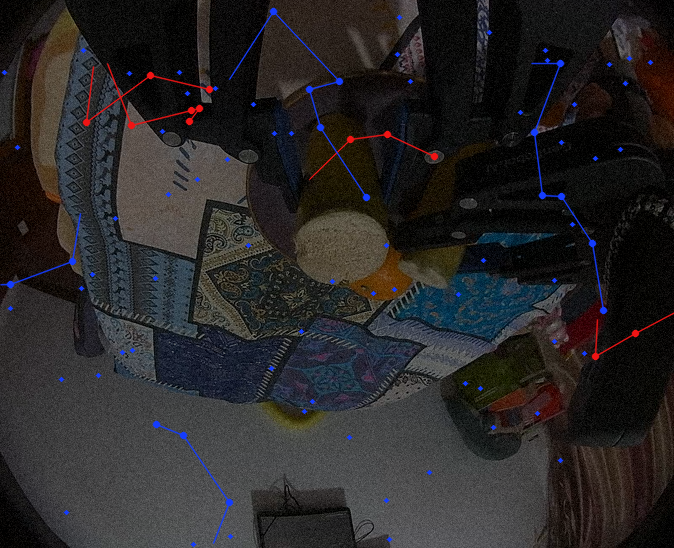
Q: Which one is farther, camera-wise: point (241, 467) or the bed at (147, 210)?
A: Looks like point (241, 467).
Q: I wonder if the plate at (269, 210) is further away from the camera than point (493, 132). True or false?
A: true
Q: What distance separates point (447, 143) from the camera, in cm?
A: Estimated at 6.9 centimeters.
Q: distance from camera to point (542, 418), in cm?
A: Depth: 112.8 centimeters.
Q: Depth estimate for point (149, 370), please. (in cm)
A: 32.0 centimeters, roughly.
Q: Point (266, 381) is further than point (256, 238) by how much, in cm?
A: 19.5 centimeters farther.
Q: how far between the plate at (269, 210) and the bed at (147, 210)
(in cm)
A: It's about 11.8 centimeters.
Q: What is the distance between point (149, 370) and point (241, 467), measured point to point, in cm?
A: Close to 83.4 centimeters.
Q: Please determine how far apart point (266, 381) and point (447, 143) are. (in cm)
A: 46.3 centimeters or so.
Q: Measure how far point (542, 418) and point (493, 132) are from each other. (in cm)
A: It comes to 193.9 centimeters.
